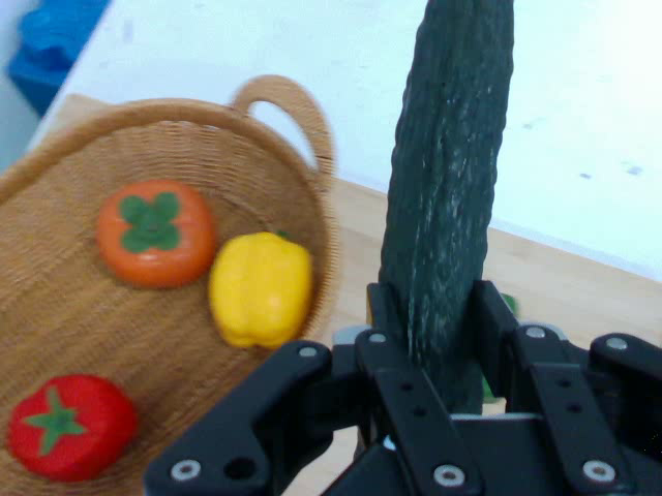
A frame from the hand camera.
A straight line from the orange persimmon @ (156, 235) to the yellow bell pepper @ (261, 287) would be 3.6 inches long.
The camera is separated from the yellow bell pepper by 17.5 inches.
Between the long dark green cucumber and the orange persimmon, the nearer to the camera turns out to be the long dark green cucumber.
From the lens, the wicker basket is about 20.2 inches away.
The range from the camera to the red tomato is 16.4 inches.
